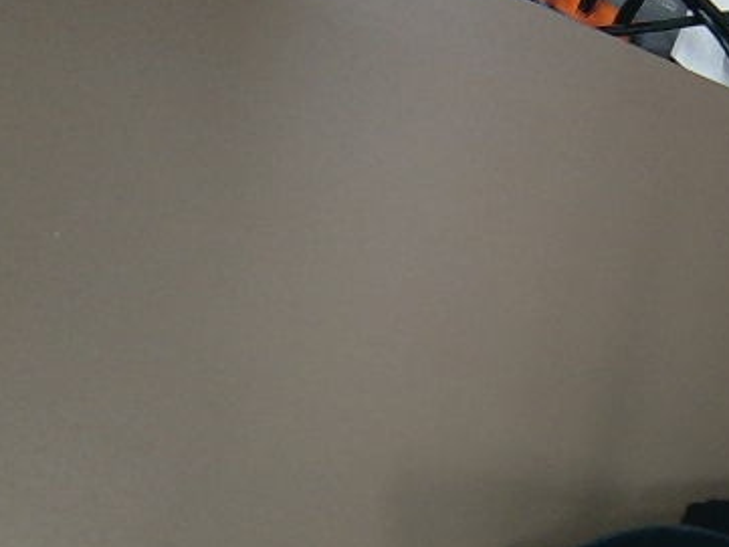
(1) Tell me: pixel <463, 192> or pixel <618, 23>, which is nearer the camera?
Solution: I'd say pixel <463, 192>.
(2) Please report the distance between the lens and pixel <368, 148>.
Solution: 28.5 centimetres from the camera.
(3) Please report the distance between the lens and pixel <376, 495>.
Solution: 24.6 centimetres from the camera.
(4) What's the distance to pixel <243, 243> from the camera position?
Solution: Looks like 26.7 centimetres.
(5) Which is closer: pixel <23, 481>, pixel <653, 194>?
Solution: Pixel <23, 481> is the nearer one.
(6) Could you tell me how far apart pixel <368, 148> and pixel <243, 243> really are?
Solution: Just about 4.9 centimetres.
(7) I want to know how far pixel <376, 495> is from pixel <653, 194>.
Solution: It comes to 13.1 centimetres.
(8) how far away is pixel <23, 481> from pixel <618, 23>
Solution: approx 27.0 centimetres
